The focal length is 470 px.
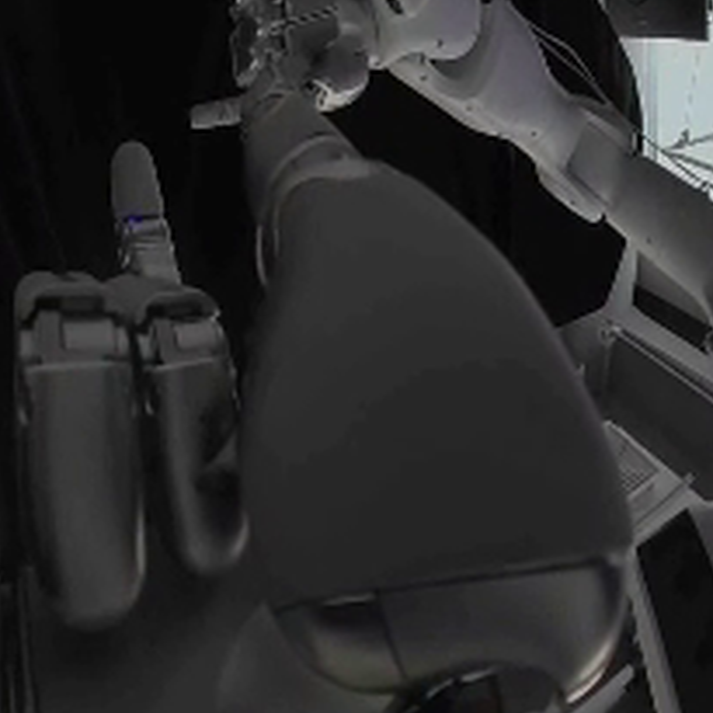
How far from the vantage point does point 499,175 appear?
4.291ft

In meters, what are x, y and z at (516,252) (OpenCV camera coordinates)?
(0.500, -0.240, 1.408)

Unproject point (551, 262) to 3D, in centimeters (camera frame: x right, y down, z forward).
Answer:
(64.9, -22.3, 148.9)

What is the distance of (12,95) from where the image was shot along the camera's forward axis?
56.8cm

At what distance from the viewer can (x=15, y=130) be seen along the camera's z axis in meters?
0.60

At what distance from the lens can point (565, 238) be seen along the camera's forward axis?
1484 mm

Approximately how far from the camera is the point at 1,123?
0.57 meters

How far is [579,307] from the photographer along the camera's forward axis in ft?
5.29

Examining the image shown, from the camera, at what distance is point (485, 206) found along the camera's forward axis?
132.0 cm

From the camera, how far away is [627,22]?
143.9 cm

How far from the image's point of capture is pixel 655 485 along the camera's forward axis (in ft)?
8.29
